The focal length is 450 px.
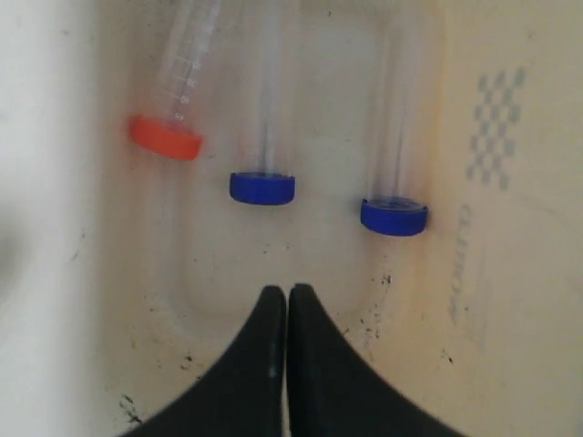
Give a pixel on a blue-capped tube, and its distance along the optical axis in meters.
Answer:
[261,187], 0.221 meters

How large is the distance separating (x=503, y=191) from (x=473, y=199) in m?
0.022

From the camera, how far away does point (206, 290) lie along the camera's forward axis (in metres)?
0.265

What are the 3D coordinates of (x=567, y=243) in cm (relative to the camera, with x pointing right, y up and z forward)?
(8.4, -1.3, 13.7)

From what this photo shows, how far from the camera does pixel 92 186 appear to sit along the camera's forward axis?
0.196m

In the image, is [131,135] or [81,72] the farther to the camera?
[131,135]

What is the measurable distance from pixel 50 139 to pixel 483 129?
16.8cm

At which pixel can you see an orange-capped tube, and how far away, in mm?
(165, 137), 219 mm

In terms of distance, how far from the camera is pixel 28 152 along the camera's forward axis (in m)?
0.149

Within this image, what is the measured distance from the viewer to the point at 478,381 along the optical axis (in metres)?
0.183

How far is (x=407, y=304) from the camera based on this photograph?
0.860 feet

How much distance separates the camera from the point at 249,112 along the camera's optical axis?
24.7 centimetres

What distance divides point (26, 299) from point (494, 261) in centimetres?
17.0

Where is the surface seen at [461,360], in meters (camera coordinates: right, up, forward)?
(0.075, -0.070, 0.197)

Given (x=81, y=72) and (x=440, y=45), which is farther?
(x=440, y=45)

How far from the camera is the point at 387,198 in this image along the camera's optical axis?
9.86 inches

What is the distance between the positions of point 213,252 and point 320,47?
129 mm

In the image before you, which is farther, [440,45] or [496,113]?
[440,45]

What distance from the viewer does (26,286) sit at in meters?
0.154
